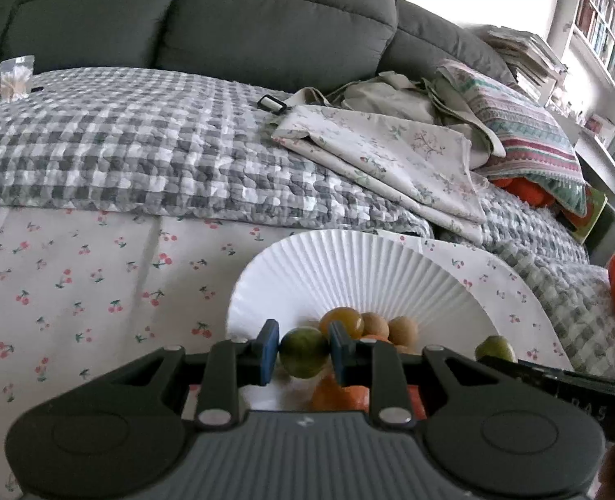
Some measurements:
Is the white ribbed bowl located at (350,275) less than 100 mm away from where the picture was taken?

No.

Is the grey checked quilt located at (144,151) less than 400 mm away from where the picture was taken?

Yes.

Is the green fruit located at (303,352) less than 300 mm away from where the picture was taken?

Yes.

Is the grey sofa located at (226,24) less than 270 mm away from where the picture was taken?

No.

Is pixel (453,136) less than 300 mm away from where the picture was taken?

No.

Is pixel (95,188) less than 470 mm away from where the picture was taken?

Yes.

